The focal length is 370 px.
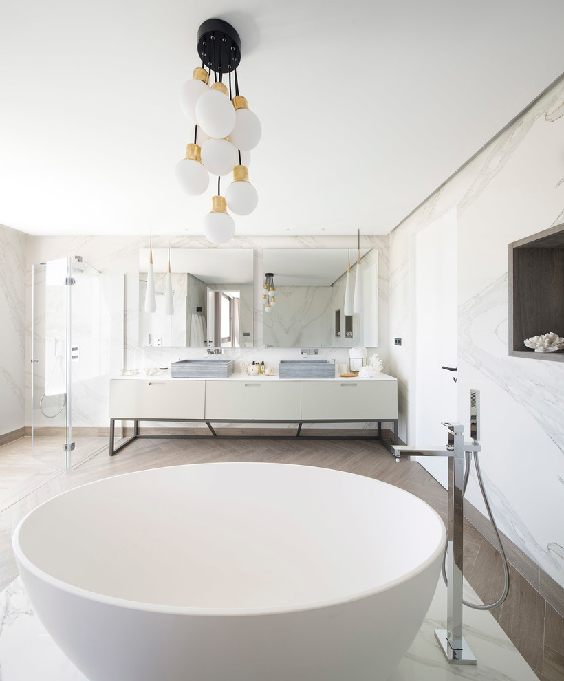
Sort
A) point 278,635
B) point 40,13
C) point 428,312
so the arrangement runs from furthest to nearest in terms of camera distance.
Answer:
point 428,312 > point 40,13 > point 278,635

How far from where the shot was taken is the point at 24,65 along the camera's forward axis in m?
1.52

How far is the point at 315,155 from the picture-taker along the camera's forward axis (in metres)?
2.27

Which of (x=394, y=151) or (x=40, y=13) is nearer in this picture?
(x=40, y=13)

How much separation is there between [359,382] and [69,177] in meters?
2.86

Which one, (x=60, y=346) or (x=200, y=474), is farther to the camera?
(x=60, y=346)

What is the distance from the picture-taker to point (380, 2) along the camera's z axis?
124 cm

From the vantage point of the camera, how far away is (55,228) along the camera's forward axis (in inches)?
153

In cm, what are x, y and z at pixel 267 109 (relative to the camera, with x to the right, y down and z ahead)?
(-7, -112, 182)

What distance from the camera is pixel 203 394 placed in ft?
11.7

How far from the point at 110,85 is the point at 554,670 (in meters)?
2.82

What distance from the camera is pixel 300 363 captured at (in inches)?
155

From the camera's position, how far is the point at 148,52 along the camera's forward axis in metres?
1.44

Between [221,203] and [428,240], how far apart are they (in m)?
2.29

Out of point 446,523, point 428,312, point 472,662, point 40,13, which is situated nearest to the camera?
point 472,662

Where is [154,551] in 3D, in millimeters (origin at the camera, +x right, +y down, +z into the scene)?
(-451, 744, 1319)

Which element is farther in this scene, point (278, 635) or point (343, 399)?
point (343, 399)

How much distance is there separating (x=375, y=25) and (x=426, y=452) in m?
1.46

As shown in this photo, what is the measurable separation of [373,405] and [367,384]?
0.68ft

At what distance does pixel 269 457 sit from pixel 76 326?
6.93 ft

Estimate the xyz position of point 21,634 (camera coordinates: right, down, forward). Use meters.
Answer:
(-0.67, 0.76, 0.97)

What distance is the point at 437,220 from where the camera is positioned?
9.66ft

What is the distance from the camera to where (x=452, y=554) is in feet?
3.12
